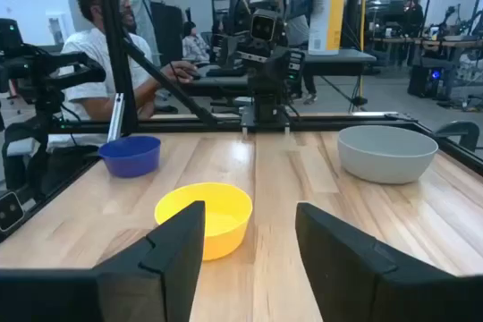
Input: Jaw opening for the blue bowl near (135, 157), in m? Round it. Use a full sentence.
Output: The width across the blue bowl near (135, 157) works out to 0.10 m.
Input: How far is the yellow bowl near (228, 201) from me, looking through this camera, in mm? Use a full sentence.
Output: Along the camera's viewing axis, the yellow bowl near (228, 201) is 398 mm out.
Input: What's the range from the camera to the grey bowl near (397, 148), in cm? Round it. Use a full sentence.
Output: The distance from the camera to the grey bowl near (397, 148) is 54 cm.
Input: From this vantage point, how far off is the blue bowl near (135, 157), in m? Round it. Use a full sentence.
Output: The camera is separated from the blue bowl near (135, 157) by 0.52 m.
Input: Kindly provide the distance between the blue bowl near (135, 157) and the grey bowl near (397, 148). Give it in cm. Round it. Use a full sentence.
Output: Taking depth into account, the blue bowl near (135, 157) and the grey bowl near (397, 148) are 49 cm apart.
